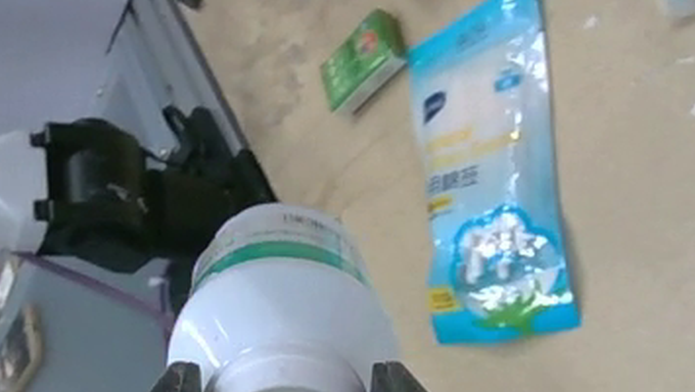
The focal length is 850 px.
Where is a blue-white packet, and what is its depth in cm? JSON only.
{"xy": [500, 283], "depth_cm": 40.6}
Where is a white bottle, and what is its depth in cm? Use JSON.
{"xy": [280, 330], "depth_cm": 14.9}
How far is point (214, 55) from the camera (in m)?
0.67
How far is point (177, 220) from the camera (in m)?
0.58
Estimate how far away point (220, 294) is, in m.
0.16
